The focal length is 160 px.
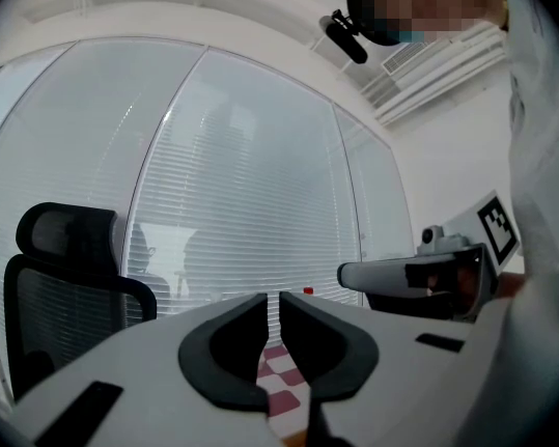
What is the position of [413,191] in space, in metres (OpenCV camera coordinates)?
(1.498, -0.356, 1.448)

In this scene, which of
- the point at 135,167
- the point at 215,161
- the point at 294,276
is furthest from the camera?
the point at 294,276

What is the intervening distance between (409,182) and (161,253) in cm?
221.6

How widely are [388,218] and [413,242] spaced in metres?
0.596

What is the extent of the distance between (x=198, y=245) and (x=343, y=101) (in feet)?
5.494

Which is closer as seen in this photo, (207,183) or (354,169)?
(207,183)

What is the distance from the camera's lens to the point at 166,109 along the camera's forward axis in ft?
1.511

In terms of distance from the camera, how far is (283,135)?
732 millimetres

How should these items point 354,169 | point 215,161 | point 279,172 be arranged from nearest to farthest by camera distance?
point 215,161 < point 279,172 < point 354,169

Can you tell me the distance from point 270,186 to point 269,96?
0.578 meters

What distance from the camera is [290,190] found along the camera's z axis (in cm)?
68.2

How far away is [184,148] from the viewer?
19.14 inches

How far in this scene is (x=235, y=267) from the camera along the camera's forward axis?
0.507m

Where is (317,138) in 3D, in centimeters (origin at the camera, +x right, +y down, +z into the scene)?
(23.3, -50.8, 86.0)

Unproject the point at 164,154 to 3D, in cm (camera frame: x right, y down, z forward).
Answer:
(-40.3, -24.7, 44.6)

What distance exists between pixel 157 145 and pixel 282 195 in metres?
0.524

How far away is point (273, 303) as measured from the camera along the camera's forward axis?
0.537 metres

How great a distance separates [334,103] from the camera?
109.3cm

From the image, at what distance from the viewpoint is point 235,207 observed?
0.549m

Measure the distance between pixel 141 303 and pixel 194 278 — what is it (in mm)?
184

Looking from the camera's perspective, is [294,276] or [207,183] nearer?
[207,183]

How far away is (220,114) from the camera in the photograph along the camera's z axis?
1.911 ft

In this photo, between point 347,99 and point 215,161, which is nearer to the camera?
point 215,161
